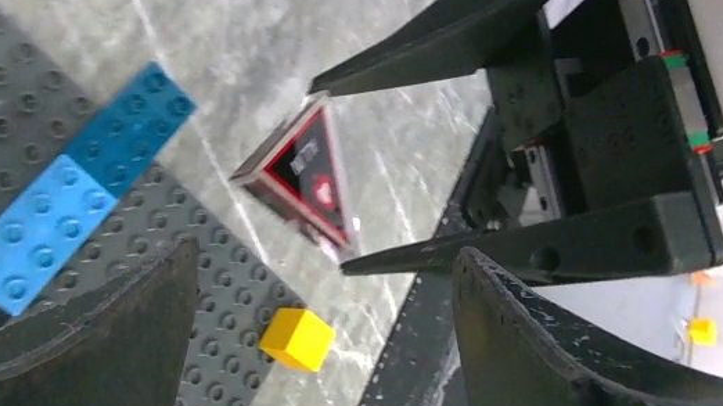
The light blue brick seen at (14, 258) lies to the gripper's left.
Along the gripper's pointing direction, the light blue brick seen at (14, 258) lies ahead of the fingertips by 4.8 cm.
